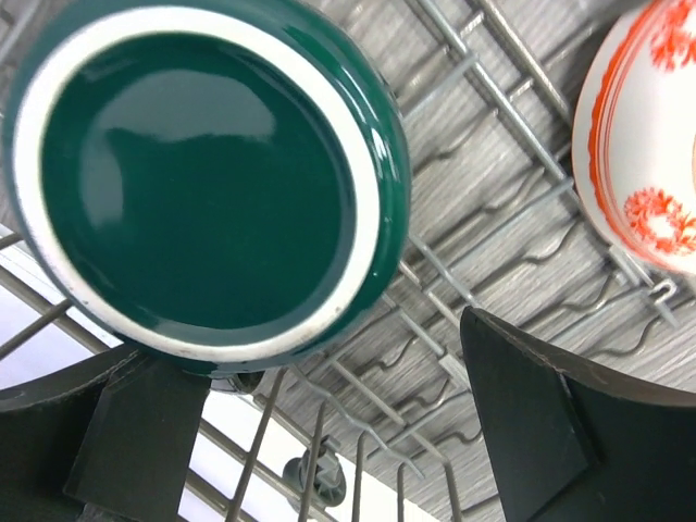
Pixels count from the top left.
[request] In which direction, right or left, would the bowl seen at [634, 144] travel across the frame if it were brought toward the middle? Return JSON.
[reply] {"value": "left"}
[request] To put the dark green mug dead centre, is aiming the camera a bit more to the right the correct fix? Return JSON.
[reply] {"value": "no"}
